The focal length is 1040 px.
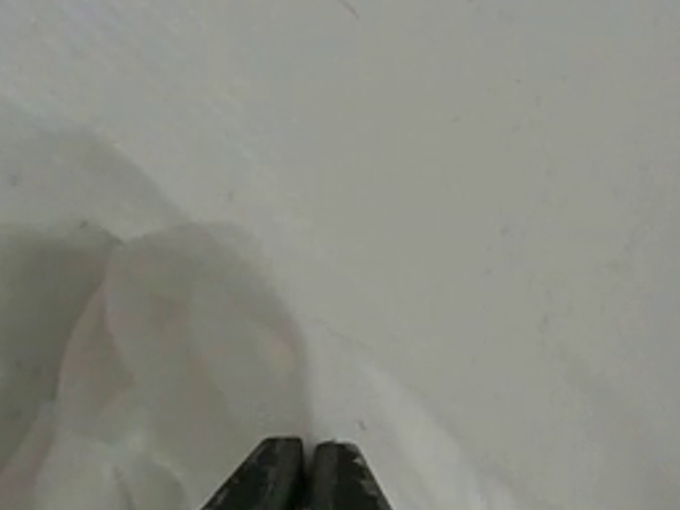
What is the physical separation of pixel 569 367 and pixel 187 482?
18.2cm

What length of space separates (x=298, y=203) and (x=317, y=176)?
1.1 cm

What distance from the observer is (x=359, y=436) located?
28.7 cm

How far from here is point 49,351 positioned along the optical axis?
0.212 m

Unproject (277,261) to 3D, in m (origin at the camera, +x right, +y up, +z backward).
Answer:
(-0.016, -0.002, -0.268)

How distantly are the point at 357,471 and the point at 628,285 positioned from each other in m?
0.330

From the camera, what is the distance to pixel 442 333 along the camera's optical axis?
1.060ft

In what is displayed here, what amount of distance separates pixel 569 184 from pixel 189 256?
199 millimetres

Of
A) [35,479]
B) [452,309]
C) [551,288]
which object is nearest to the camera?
[35,479]

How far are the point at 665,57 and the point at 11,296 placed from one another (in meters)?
0.360

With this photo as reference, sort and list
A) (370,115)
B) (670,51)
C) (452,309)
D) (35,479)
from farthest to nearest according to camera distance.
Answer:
(670,51), (452,309), (370,115), (35,479)

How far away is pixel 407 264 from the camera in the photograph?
31.1 centimetres

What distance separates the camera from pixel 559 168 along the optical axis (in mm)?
392

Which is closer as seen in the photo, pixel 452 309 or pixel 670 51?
pixel 452 309

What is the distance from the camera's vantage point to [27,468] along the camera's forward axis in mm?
206

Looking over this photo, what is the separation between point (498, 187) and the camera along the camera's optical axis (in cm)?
35.6

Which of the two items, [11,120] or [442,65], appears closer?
[11,120]

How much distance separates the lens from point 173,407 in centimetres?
24.9

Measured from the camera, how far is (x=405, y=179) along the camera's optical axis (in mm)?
313

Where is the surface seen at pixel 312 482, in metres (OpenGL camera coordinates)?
(-0.004, -0.030, -0.136)

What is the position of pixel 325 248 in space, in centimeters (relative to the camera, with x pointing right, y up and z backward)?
(-0.4, 0.1, -28.2)

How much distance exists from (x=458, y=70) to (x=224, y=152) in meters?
0.113
